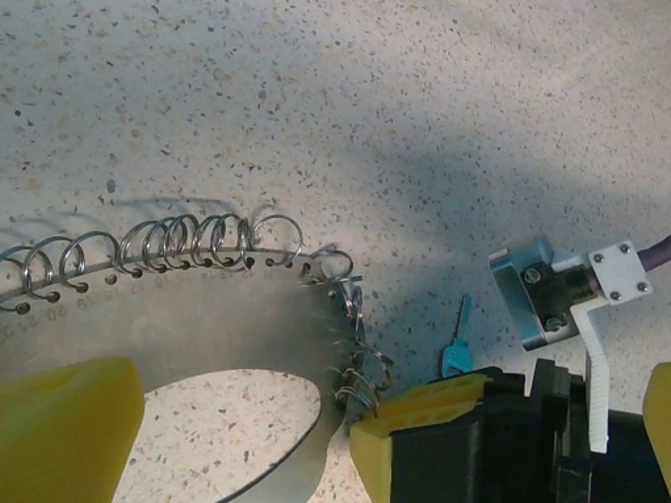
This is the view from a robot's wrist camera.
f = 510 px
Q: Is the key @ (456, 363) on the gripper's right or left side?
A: Right, judging by the image.
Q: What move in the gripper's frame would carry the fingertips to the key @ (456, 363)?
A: It's 0.037 m to the right, 0.142 m down and 0.150 m forward in the gripper's frame.
